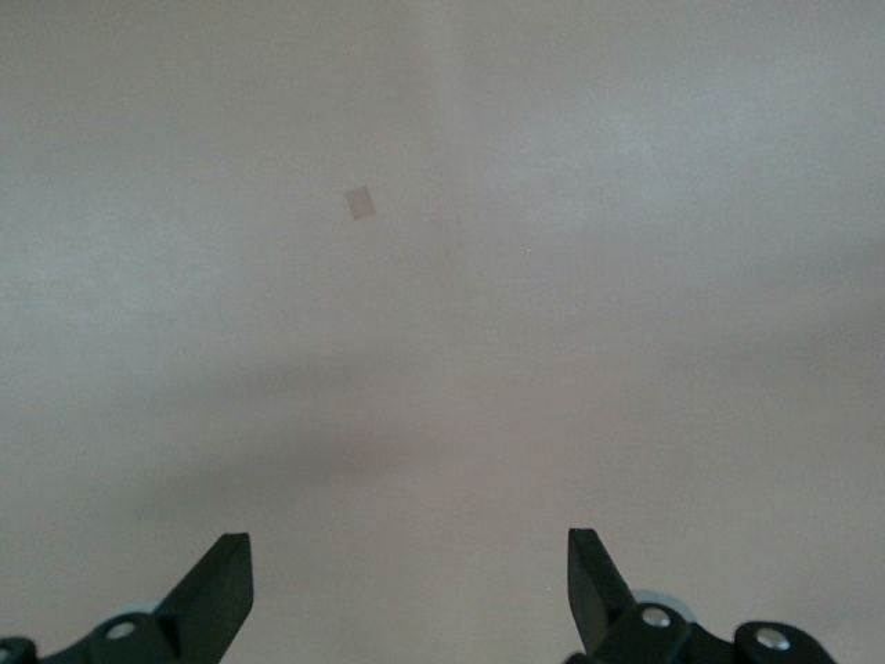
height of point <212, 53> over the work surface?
about 0.0 centimetres

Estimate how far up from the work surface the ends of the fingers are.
about 40.0 centimetres

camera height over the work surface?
about 55.3 centimetres

